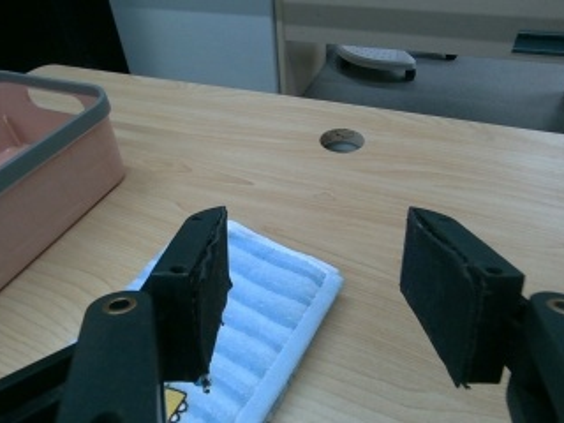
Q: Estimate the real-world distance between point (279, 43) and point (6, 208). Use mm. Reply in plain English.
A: Measured point to point, point (279, 43) and point (6, 208) are 1329 millimeters apart.
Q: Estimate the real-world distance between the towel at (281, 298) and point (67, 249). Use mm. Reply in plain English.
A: Measured point to point, the towel at (281, 298) and point (67, 249) are 199 millimeters apart.
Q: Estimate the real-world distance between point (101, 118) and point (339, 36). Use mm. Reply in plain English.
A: Measured point to point, point (101, 118) and point (339, 36) are 1218 millimeters apart.
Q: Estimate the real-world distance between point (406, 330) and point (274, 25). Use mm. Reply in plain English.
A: Measured point to point, point (406, 330) and point (274, 25) are 1372 millimeters apart.
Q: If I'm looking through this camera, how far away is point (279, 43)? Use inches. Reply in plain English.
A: From where the picture was taken, point (279, 43) is about 56.4 inches away.
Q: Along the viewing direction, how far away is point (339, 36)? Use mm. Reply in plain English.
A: The distance between the lens and point (339, 36) is 1363 millimeters.
